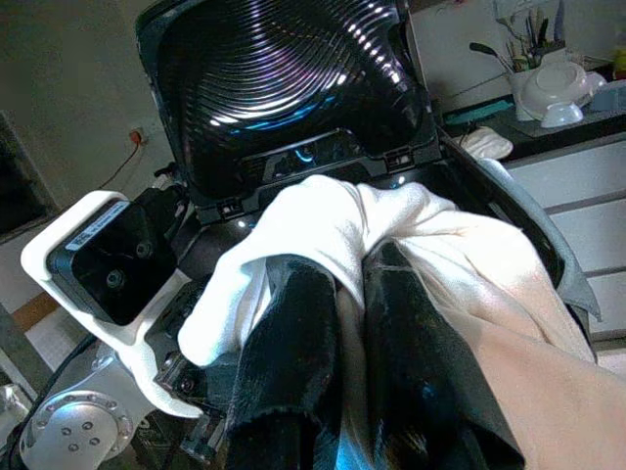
Which is closer to where the photo was taken from, point 192,155 or point 570,440?
A) point 570,440
B) point 192,155
A
Which is closer to where the photo was taken from, point 499,202 or point 544,27?
A) point 544,27
B) point 499,202
B
Which is closer to where the photo was taken from, point 592,57 or point 176,55?
A) point 592,57
B) point 176,55
B
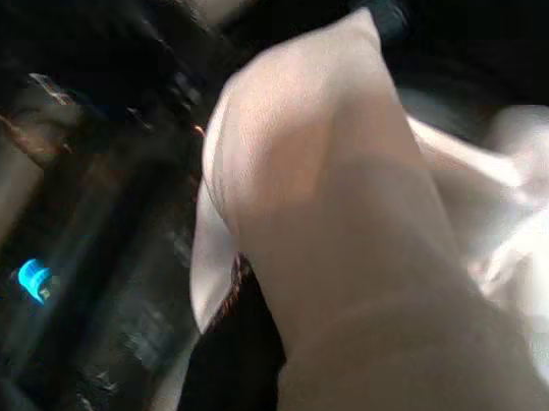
Which is closer to where the photo was taken from, point 311,95 or point 140,319?
A) point 311,95
B) point 140,319
A
Which is closer to where the photo was taken from, point 337,85 or point 125,336?
A) point 125,336
B) point 337,85
B
Which is closer to where the photo was taken from, point 72,344 or point 478,364?
A) point 478,364
B) point 72,344
A
